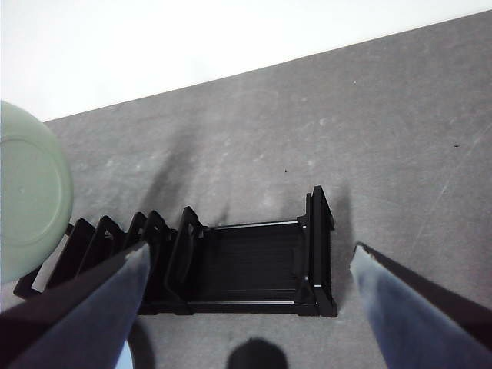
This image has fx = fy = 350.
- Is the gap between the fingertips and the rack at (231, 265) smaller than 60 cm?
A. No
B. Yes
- B
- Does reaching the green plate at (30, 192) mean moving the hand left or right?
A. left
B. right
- A
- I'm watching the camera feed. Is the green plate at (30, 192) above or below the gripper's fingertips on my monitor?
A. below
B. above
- B
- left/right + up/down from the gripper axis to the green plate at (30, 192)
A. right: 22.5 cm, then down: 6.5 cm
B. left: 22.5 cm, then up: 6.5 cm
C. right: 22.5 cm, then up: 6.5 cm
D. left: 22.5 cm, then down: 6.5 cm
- D
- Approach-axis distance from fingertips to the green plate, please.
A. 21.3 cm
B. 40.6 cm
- A
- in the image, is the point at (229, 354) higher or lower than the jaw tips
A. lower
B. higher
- A
